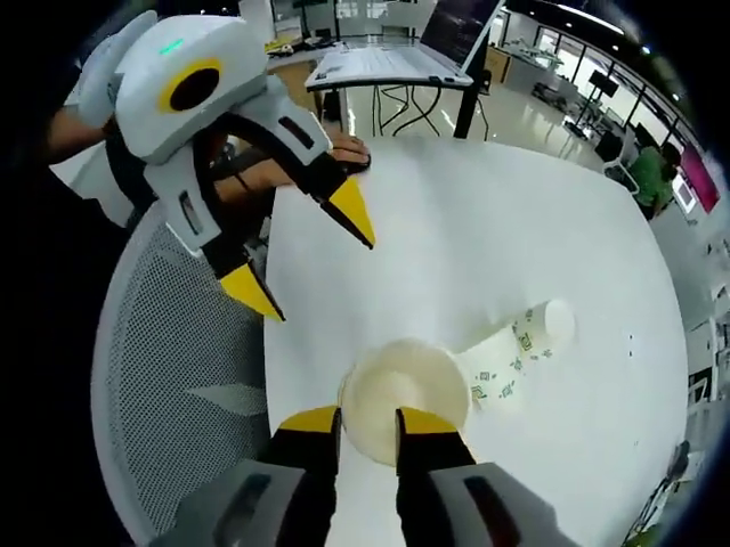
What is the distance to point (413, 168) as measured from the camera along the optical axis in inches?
14.26

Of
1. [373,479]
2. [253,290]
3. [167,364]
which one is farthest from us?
[373,479]

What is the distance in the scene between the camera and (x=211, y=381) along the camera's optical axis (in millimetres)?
215

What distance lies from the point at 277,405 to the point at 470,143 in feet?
1.881

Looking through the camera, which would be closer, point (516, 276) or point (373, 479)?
point (373, 479)

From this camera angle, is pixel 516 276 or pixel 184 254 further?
pixel 516 276

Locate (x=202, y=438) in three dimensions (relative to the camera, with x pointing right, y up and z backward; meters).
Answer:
(-0.182, -0.163, -0.181)

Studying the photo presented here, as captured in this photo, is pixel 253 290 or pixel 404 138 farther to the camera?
pixel 404 138

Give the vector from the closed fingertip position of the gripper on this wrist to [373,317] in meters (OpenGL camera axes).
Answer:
(-0.003, 0.026, -0.137)

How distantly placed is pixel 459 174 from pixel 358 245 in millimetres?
231

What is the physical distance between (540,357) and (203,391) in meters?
0.361

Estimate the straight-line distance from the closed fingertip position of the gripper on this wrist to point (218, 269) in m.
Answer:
0.121

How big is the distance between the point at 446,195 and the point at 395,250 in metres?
0.137

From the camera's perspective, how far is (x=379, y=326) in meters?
0.261

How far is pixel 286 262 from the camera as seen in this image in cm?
29.3

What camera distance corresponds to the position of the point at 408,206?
0.326 m

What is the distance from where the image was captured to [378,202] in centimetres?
33.0

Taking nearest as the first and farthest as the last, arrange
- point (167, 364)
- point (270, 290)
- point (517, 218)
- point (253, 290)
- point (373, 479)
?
point (253, 290), point (167, 364), point (373, 479), point (270, 290), point (517, 218)

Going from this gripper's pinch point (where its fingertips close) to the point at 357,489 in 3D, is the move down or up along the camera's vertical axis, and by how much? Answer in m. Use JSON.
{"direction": "down", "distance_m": 0.156}

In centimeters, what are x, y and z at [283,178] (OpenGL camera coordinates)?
(-13.4, 18.3, -34.0)

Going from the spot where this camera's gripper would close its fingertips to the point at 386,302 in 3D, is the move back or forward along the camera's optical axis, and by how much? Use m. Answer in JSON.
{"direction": "forward", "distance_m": 0.143}

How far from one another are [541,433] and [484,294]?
20.4 cm

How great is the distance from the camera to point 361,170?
354 millimetres

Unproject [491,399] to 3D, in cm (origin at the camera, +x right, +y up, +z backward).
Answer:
(11.9, -10.3, -18.9)

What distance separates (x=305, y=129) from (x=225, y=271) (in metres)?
0.098

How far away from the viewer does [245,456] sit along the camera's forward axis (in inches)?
8.66

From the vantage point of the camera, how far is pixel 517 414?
21.5cm
